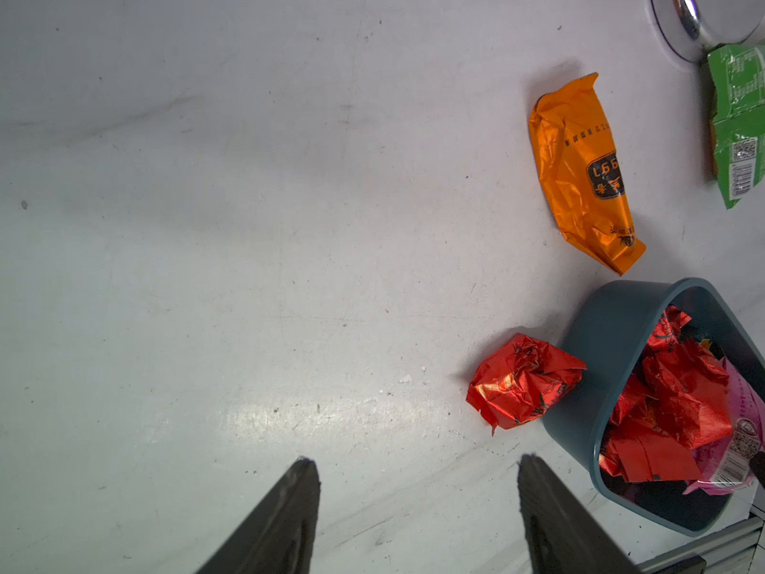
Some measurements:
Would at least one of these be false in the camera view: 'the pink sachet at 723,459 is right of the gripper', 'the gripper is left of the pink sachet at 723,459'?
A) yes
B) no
B

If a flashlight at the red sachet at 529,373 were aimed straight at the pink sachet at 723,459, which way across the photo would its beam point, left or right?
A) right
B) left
A

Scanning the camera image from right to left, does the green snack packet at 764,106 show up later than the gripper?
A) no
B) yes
A

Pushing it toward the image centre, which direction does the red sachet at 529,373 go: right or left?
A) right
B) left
B

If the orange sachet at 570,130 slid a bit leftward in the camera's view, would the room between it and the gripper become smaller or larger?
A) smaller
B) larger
A

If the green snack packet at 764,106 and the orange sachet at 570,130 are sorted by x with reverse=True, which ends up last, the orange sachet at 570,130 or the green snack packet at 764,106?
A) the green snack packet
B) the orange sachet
B

